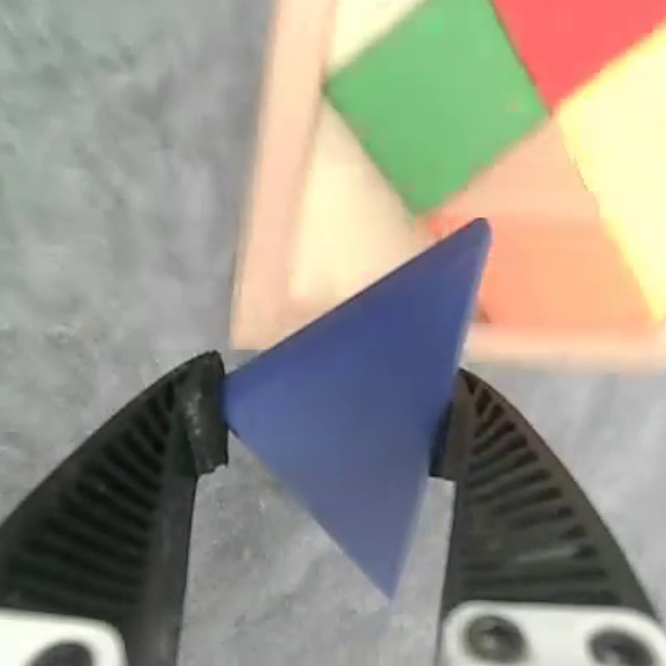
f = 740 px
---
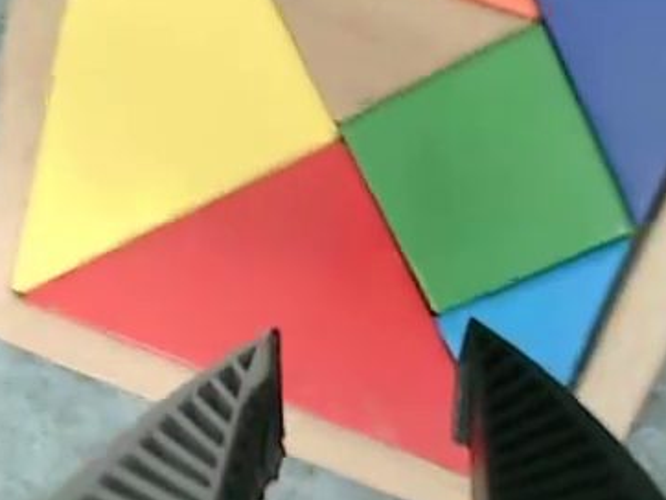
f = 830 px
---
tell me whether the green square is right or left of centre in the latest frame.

right

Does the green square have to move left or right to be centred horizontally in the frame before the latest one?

left

